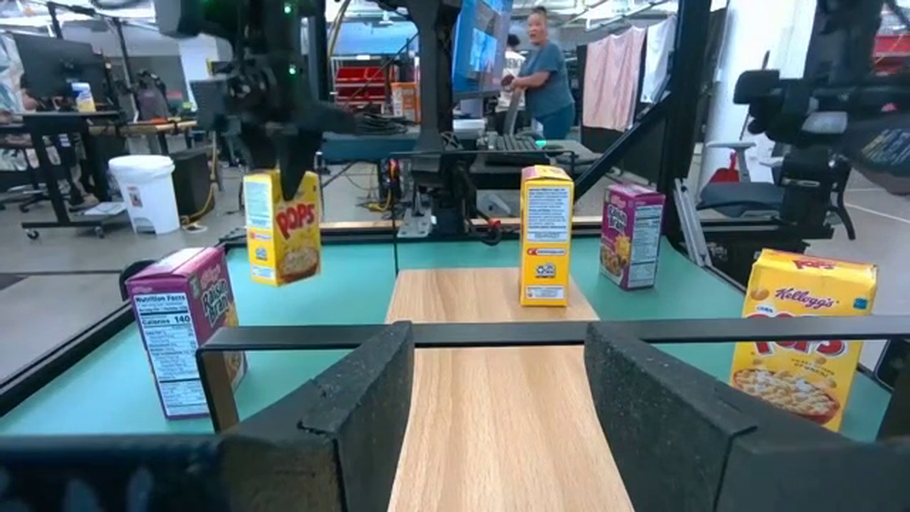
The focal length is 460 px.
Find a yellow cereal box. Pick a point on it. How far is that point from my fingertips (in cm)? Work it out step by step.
Where the fingertips would meet: pixel (502, 341), depth ~ 11.0 cm
Yellow cereal box: pixel (282, 221), depth ~ 50.6 cm
Forward = object depth - fingertip depth = 50.6 - 11.0 = 39.6 cm
Right of the fingertips ~ -20.5 cm
Down from the fingertips ~ -6.2 cm
Straight-line distance = sqrt(forward**2 + right**2 + down**2) = sqrt(39.6**2 + (-20.5)**2 + (-6.2)**2) = 45.0 cm
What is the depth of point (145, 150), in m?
4.012
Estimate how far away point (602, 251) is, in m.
0.632
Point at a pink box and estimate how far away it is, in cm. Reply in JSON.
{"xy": [181, 296], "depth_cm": 33.4}
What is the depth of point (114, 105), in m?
3.614
